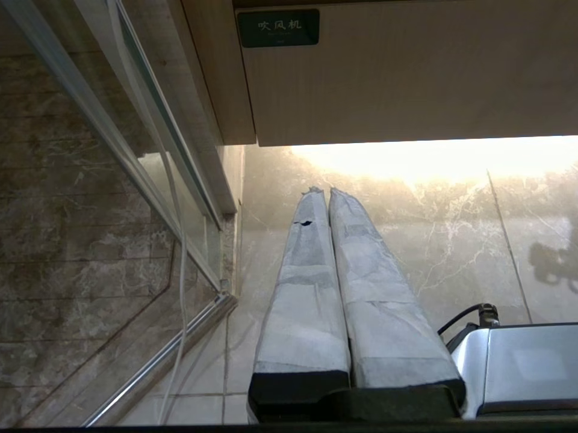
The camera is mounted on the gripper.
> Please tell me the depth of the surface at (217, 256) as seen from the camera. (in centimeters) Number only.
70.7
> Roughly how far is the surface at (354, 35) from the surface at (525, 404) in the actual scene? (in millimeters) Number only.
482
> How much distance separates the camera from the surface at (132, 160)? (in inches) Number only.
14.0
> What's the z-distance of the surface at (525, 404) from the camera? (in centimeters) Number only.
44.6
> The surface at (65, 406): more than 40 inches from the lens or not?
no
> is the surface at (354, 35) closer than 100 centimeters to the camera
yes
